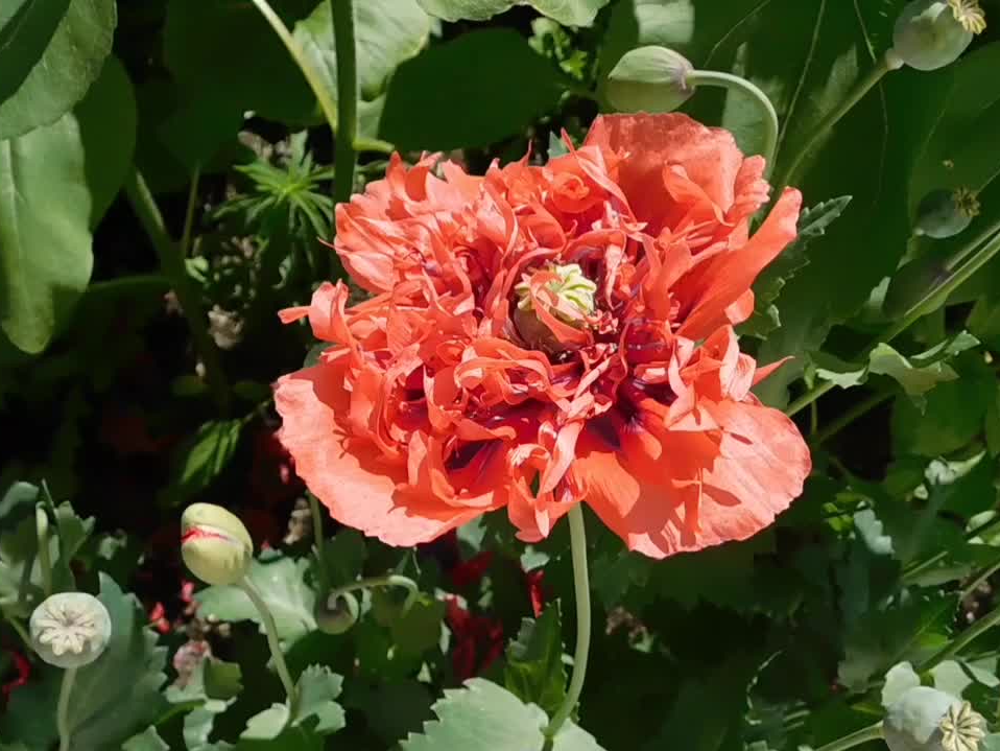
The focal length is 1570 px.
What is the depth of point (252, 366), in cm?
61.7
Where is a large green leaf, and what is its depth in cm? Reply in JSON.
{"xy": [30, 206], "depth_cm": 44.5}
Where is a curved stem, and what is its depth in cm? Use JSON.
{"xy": [581, 614], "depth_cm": 32.0}
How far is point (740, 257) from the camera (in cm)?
30.5
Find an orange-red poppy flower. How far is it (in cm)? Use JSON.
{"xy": [550, 346], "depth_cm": 32.5}
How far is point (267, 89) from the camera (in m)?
0.508
